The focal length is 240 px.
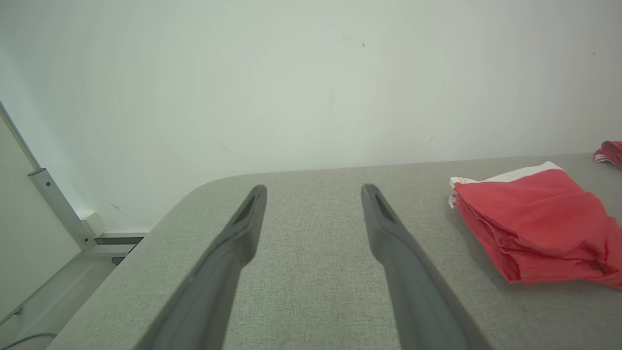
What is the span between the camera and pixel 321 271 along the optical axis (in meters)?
0.280

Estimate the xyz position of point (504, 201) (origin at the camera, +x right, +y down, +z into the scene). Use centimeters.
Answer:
(22.8, 2.0, 27.0)

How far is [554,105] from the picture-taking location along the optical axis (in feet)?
1.928

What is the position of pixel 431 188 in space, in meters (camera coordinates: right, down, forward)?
(0.205, 0.006, 0.397)

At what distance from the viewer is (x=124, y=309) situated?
270mm

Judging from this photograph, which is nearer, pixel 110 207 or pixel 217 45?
pixel 217 45

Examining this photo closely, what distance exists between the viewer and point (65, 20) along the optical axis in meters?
0.576

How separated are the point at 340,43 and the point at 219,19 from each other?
0.969 feet

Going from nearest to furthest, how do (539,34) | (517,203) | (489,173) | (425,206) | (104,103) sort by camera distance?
(517,203) → (425,206) → (489,173) → (539,34) → (104,103)

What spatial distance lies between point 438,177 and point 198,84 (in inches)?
24.53

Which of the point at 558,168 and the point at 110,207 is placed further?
the point at 110,207

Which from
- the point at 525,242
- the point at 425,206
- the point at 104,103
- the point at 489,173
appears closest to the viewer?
the point at 525,242

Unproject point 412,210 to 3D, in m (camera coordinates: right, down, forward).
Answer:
(0.152, 0.038, 0.348)

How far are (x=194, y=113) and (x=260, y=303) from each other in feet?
1.933

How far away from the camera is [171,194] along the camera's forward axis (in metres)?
0.784

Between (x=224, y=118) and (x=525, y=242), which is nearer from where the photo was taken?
(x=525, y=242)

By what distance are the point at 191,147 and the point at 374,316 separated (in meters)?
0.678

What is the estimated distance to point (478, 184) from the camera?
1.029ft

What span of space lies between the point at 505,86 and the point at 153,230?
857mm

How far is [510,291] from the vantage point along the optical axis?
23.1 centimetres

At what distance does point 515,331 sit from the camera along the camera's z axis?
7.94 inches

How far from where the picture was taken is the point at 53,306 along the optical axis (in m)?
0.704

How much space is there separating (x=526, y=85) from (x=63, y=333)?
995 mm
